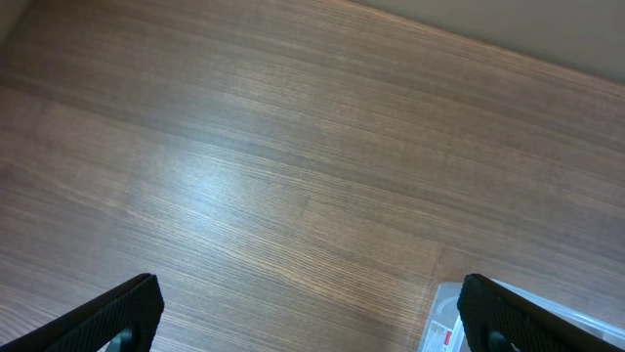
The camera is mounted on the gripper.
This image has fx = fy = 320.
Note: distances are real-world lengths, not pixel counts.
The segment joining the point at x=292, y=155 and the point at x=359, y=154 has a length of eight centimetres.
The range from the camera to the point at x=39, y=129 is forty-one centimetres.
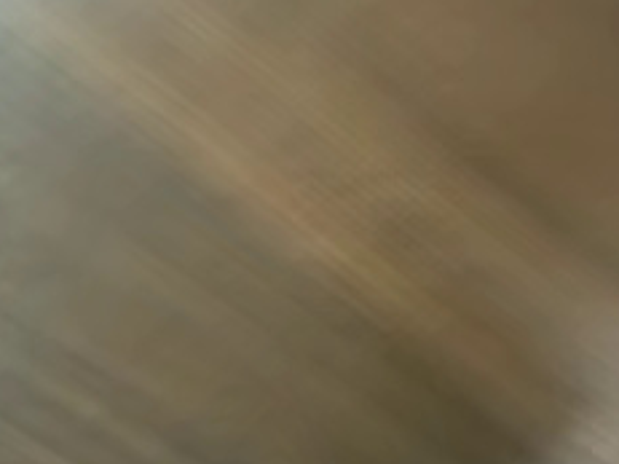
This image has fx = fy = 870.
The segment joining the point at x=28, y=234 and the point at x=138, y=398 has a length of six centimetres.
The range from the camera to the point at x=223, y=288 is twenty-five centimetres.
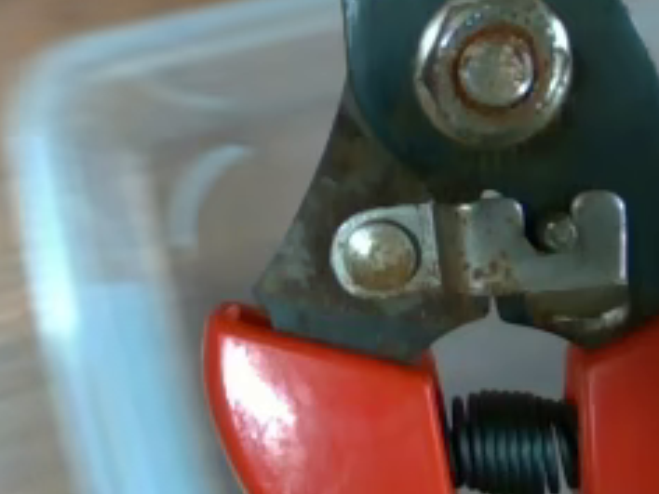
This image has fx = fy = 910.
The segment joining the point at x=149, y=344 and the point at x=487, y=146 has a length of twenty-three centimetres.
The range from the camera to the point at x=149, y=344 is thirty centimetres.
